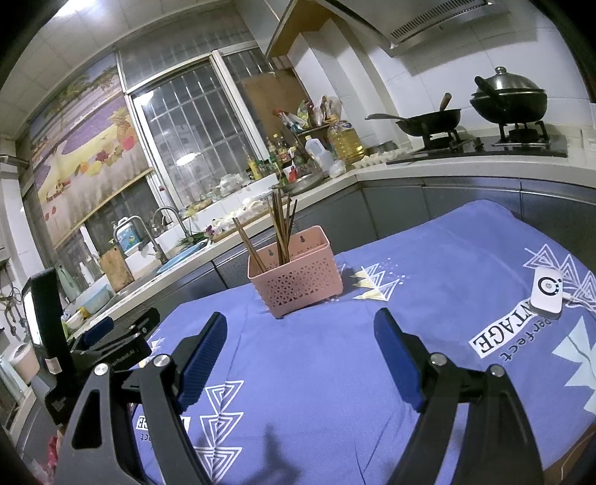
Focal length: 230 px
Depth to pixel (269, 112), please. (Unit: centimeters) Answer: 137.6
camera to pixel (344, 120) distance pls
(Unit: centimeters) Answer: 110.3
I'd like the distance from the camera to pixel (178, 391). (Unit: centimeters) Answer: 6.0
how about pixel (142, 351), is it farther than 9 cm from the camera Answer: Yes
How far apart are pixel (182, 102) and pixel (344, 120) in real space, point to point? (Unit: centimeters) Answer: 122.3
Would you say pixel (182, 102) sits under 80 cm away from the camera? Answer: No
